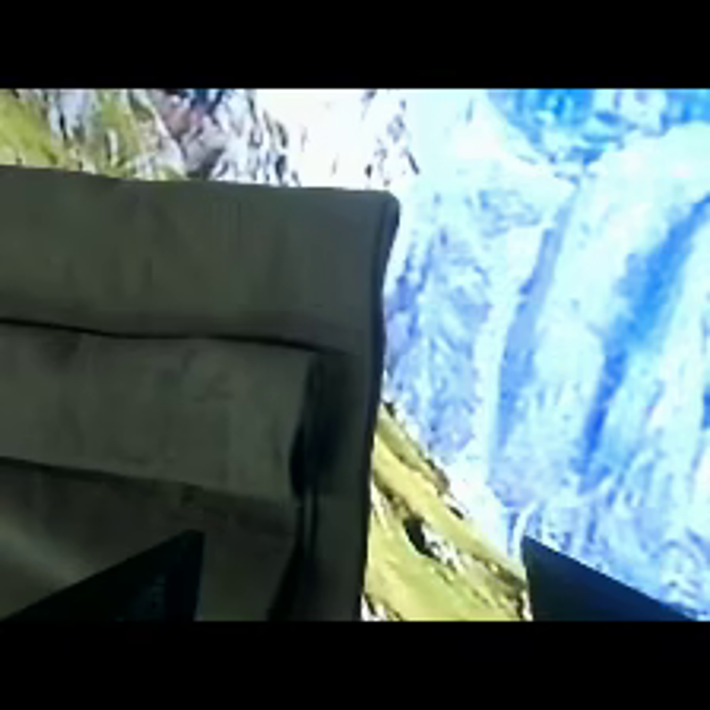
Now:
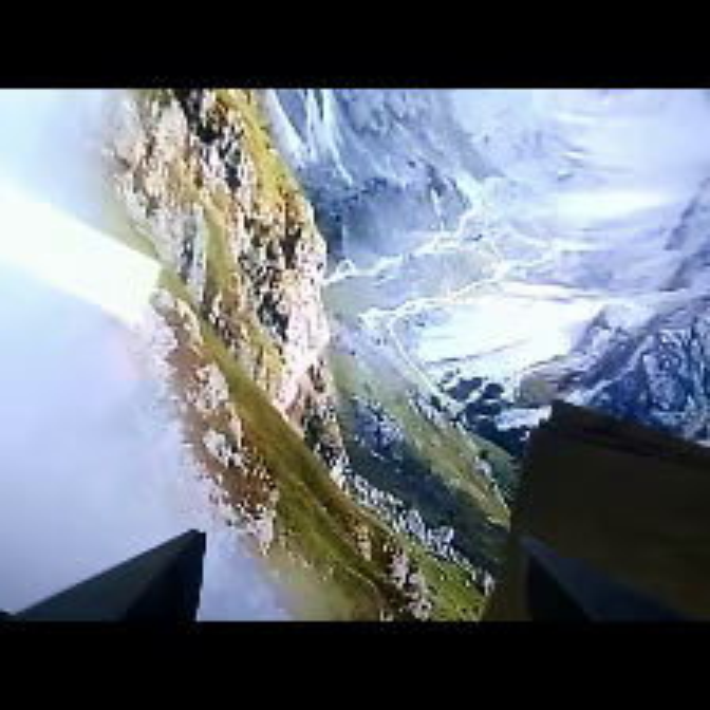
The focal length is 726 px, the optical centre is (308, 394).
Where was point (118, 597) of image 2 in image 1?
on the gripper
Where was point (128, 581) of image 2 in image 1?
on the gripper
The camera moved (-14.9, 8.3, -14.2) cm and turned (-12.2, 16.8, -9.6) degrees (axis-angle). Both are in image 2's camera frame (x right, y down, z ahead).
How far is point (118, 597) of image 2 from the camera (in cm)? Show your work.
Match in image 1: it moves with the camera, so can't triangulate
Estimated depth ≈ 12.0 cm
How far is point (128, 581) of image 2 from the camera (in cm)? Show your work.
Match in image 1: it moves with the camera, so can't triangulate
Estimated depth ≈ 12.8 cm
